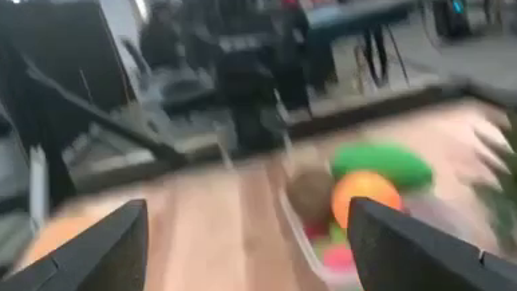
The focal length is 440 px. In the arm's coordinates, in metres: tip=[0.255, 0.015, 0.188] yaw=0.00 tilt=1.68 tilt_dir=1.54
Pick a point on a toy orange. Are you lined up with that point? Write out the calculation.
Toy orange: at (362, 184)
Spot straight below the gripper: below the picture
Error right in the picture ≈ 0.095 m
Error up in the picture ≈ 0.232 m
Picture right, in the arm's axes = (cos(yaw), sin(yaw)) = (cos(0.00), sin(0.00)) = (1.000, 0.000)
Picture up, in the arm's axes = (-sin(yaw), cos(yaw)) = (0.000, 1.000)
Move = error right × picture right + error up × picture up = 0.095 × (1.000, 0.000) + 0.232 × (0.000, 1.000) = (0.095, 0.232) m
New position = tip + move = (0.255, 0.015) + (0.095, 0.232) = (0.350, 0.247) m
Distance to move = √(0.095² + 0.232²) = 0.251 m
Lined up (within 0.02 m)? 0.251 ≥ 0.02, so no
